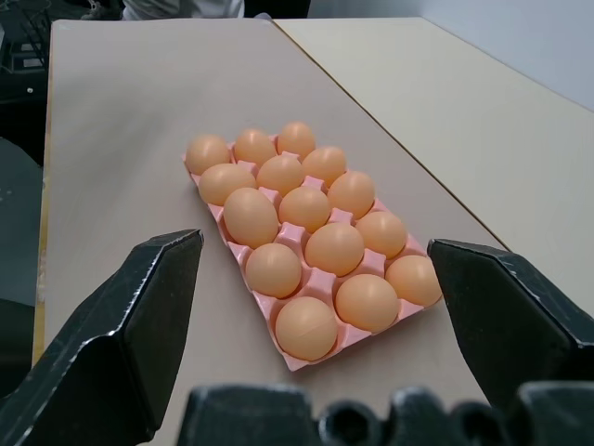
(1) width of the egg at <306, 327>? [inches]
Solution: Just about 1.5 in.
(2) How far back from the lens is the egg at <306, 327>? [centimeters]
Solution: Close to 21.5 cm.
